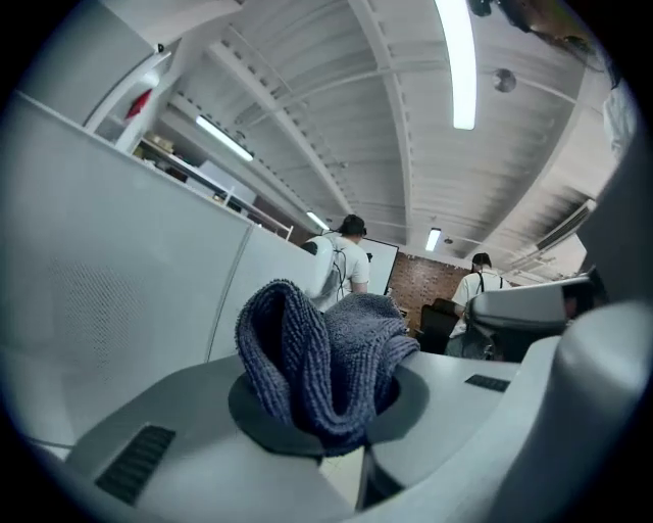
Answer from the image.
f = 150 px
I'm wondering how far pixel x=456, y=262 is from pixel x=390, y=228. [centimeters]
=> 230
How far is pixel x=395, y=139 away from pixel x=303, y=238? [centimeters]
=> 416
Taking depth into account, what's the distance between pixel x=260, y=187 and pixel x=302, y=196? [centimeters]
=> 122
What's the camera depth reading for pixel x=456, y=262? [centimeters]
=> 375
